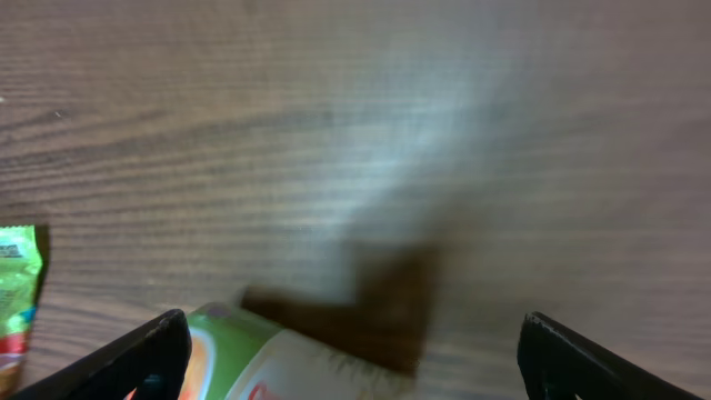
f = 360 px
**Question:** Tell me whether the green packet near x=20, y=260 is left or right of the end effector.
**Answer:** Left

**Question:** distance from camera to the green packet near x=20, y=260? I need it in centimeters.
**Answer:** 22.4 cm

